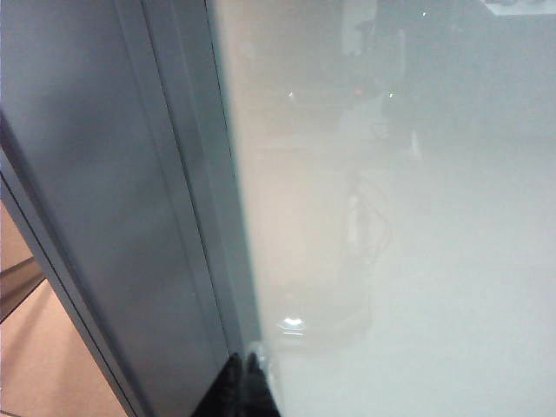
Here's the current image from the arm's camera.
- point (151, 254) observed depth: 53cm
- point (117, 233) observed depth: 52cm
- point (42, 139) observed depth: 45cm
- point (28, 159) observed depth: 47cm
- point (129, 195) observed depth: 48cm
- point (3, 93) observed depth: 42cm
